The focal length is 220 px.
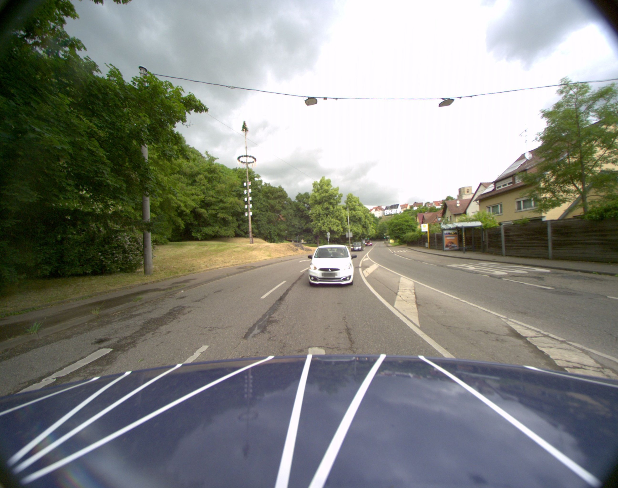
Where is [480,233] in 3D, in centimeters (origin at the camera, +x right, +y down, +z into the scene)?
(1497, -110, 1905)

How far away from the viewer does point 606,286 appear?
22.2ft

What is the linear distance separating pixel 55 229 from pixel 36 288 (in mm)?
3631

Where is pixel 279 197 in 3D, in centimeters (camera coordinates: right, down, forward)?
(-890, -1409, 6288)

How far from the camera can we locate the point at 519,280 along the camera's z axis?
835cm

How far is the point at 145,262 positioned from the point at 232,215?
1513 inches

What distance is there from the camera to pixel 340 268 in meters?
7.64

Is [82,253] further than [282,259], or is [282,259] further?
[282,259]

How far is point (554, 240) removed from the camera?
36.6 feet

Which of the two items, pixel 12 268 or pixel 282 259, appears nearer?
pixel 12 268

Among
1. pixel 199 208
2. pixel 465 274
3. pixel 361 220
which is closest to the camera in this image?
pixel 465 274

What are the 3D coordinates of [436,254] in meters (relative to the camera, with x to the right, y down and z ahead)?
(11.89, 0.80, 20.35)

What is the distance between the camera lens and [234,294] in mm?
7397

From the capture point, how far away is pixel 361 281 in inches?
361

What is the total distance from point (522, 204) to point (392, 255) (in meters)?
15.5

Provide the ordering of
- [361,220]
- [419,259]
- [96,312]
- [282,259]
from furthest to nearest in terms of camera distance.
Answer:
[361,220] > [282,259] > [419,259] > [96,312]

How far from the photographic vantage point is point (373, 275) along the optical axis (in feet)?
34.8

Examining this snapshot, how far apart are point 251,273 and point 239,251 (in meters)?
11.7

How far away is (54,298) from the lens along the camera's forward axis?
6.75m

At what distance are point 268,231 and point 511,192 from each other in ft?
157

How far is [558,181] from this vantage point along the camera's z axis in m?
10.9

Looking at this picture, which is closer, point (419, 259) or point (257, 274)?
point (257, 274)

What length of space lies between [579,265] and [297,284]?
12653 mm
